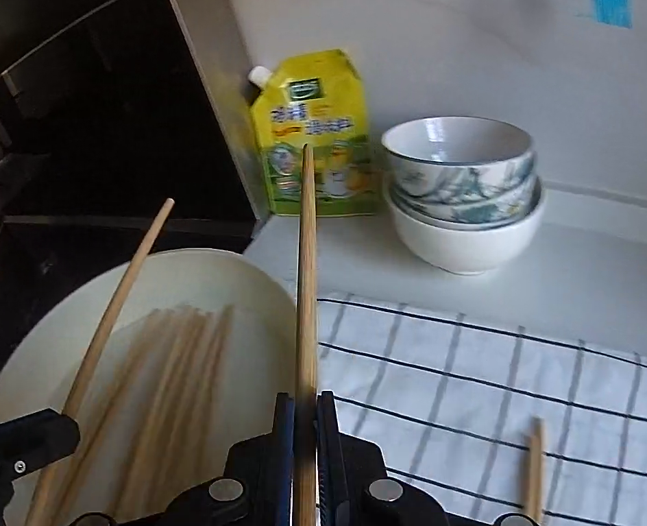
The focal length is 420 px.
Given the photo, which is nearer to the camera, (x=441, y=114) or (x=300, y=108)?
(x=441, y=114)

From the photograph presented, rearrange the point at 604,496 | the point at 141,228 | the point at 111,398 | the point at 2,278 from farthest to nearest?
the point at 141,228, the point at 2,278, the point at 111,398, the point at 604,496

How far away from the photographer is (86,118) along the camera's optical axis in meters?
0.449

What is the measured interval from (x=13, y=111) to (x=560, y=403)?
2.514 feet

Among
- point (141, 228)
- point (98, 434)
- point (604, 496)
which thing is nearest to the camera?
point (604, 496)

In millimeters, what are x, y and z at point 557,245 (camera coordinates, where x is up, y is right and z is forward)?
(22, 224, 361)

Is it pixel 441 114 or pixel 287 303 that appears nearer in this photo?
pixel 287 303

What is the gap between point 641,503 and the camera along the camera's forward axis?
0.587 feet

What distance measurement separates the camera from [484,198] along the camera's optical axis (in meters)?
0.274

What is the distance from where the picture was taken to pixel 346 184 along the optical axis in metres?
0.434

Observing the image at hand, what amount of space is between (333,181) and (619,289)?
0.301 meters

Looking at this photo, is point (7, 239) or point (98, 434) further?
point (7, 239)

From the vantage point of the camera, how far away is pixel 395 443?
0.258 metres

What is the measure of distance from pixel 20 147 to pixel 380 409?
683 mm

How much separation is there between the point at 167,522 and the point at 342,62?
1.312 feet

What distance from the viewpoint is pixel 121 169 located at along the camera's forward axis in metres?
0.493

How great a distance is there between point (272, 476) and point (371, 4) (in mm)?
378

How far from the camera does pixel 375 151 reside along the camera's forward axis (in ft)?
1.387

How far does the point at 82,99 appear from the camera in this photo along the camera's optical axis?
0.427 metres

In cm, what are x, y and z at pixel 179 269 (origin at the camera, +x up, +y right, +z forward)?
(-0.4, -12.0, 34.0)

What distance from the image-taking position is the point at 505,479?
22.2cm

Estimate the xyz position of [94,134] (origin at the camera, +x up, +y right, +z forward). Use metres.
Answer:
(0.172, -0.286, 0.463)
